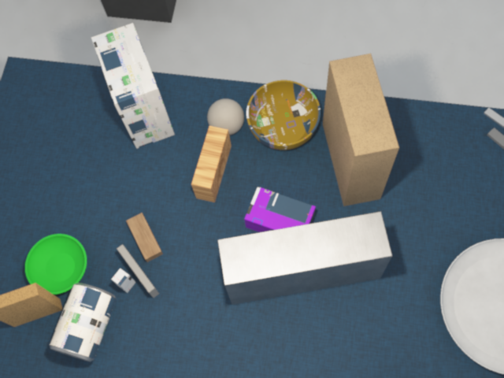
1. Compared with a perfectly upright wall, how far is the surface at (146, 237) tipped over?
Roughly 90 deg
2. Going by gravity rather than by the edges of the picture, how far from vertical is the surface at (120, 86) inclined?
Roughly 90 deg
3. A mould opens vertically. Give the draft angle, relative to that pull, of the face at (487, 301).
Roughly 90 deg
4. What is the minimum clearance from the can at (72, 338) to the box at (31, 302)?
Roughly 0.017 metres
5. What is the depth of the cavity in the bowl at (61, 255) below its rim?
Roughly 0.024 metres
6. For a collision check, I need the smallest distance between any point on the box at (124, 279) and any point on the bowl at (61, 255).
Roughly 0.057 metres
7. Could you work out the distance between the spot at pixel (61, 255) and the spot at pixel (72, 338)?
Roughly 0.178 metres
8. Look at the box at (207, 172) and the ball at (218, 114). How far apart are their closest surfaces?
Roughly 0.006 metres
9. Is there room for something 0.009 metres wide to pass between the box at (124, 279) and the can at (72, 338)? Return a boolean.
True
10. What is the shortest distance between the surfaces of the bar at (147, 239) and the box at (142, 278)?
Roughly 0.015 metres
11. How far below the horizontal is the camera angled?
Roughly 69 deg
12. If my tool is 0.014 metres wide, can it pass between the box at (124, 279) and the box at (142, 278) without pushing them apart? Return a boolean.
False
